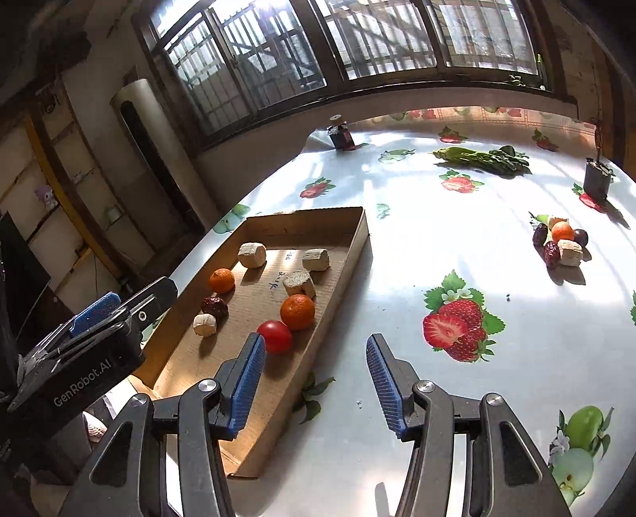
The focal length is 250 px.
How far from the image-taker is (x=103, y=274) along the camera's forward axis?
141.0cm

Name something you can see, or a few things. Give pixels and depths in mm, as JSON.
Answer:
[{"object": "fruit-printed glossy cloth", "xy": [457, 330], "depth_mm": 175}, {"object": "red tomato", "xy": [275, 336], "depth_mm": 206}, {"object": "shallow cardboard tray", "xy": [358, 243], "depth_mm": 263}]

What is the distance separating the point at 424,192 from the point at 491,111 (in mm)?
402

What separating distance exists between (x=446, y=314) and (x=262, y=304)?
19.4 cm

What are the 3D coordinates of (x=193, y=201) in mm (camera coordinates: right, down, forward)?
(-961, -583, 1718)

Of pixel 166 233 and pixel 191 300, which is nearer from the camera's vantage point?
pixel 191 300

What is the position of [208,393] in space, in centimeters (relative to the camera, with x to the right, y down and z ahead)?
(-3.6, 4.1, 7.1)

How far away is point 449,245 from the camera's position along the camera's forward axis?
240 mm

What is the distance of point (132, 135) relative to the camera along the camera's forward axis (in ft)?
4.023

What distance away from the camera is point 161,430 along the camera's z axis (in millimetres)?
60

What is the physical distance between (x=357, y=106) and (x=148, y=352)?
52.83 inches

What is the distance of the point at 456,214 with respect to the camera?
0.884ft

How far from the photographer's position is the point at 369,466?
126mm

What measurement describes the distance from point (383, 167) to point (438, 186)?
0.143 metres

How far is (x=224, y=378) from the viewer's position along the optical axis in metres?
0.082

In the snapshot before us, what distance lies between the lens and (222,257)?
350mm

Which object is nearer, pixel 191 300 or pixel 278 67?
pixel 191 300

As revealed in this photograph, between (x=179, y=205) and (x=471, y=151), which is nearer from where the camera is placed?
(x=471, y=151)
